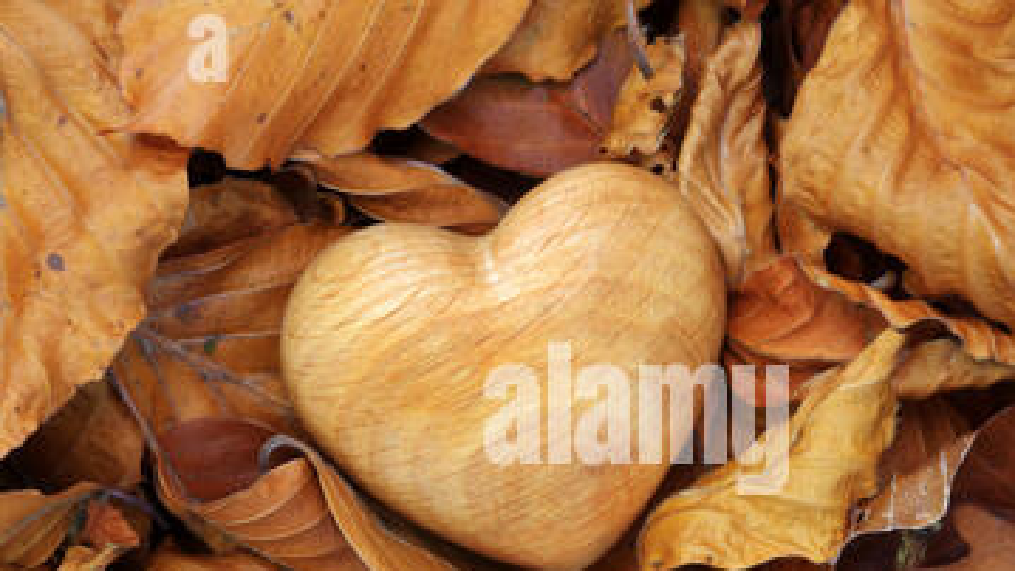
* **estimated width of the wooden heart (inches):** 2.4
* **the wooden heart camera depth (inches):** 10.7
